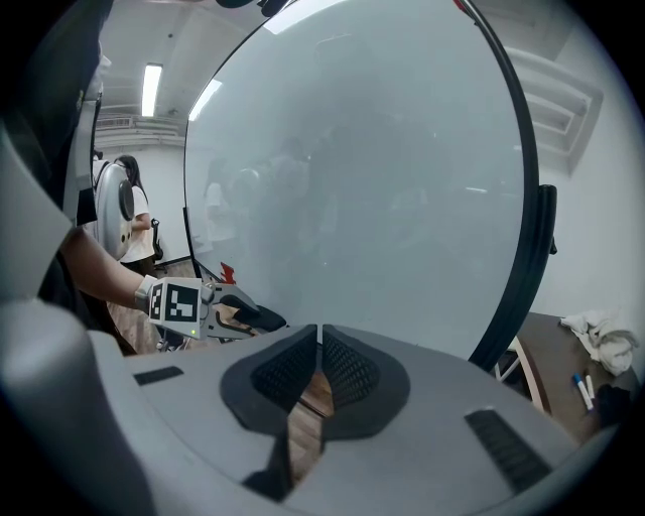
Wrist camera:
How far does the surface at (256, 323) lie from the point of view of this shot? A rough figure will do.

~29 cm

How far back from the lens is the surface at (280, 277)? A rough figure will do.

~31 cm

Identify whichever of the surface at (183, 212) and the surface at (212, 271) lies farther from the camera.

The surface at (183, 212)

